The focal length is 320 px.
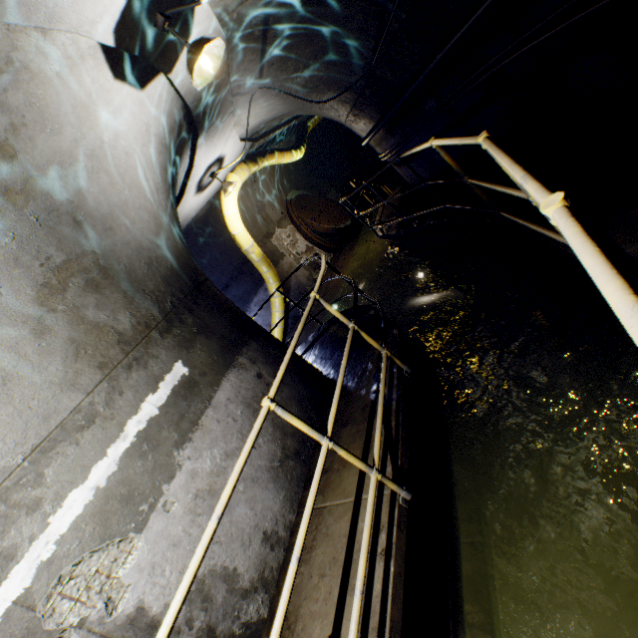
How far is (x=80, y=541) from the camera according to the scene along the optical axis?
2.22 metres

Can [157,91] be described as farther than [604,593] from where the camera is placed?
Yes

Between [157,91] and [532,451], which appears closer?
[532,451]

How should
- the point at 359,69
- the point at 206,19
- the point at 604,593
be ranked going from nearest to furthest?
the point at 604,593 → the point at 206,19 → the point at 359,69

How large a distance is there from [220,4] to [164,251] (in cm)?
276

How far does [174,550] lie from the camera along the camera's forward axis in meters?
2.53

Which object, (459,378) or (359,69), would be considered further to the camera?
(359,69)

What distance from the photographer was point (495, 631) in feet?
7.16

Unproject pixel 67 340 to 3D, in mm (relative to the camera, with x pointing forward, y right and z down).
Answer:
(2592, -2045, 174)

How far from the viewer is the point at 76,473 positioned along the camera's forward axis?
2.37 metres

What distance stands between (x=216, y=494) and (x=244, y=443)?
21.4 inches

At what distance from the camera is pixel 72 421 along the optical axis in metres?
2.47

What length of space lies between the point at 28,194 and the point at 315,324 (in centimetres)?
818

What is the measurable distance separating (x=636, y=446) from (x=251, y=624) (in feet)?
10.6

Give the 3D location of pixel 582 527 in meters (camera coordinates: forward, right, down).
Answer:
(2.21, 1.82, 1.44)

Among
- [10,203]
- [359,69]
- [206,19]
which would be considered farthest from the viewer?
[359,69]

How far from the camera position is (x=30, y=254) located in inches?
95.3

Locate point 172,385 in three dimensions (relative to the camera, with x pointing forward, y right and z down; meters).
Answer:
(3.15, -1.44, 0.65)

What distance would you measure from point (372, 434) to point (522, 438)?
4.47 feet

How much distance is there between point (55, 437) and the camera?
92.9 inches

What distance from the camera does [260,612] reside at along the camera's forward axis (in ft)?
8.76

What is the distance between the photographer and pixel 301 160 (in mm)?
14305

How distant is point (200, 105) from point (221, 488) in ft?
15.9
